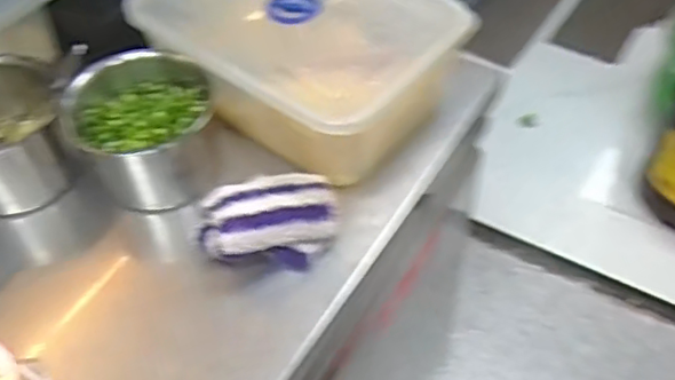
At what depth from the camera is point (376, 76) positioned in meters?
0.636

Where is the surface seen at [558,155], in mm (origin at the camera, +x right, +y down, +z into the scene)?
(589, -93, 1844)

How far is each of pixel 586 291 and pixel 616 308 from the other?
0.232 ft

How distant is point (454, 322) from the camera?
1.465m

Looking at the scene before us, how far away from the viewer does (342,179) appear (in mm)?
673

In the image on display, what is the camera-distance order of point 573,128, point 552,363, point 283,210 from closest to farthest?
point 283,210 → point 552,363 → point 573,128

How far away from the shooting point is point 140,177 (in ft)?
2.174

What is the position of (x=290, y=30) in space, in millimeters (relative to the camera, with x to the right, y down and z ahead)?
(-47, -158, 689)

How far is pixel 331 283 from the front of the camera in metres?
0.632

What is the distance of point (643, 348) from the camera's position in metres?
1.449

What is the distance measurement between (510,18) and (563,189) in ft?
2.922

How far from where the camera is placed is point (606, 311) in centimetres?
151.7

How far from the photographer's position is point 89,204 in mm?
741

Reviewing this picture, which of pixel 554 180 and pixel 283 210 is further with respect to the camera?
pixel 554 180

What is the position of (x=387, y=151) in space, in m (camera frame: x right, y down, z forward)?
(0.050, -0.039, 0.697)

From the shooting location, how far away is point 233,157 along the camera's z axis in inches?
29.00

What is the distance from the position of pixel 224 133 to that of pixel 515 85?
1.301 metres

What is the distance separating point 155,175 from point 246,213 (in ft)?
0.375

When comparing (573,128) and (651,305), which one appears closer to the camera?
(651,305)

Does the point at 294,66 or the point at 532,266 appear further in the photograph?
the point at 532,266

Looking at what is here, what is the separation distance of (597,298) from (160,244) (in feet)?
3.700

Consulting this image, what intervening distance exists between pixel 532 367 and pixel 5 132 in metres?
1.127

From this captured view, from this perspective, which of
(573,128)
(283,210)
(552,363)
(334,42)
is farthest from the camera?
(573,128)
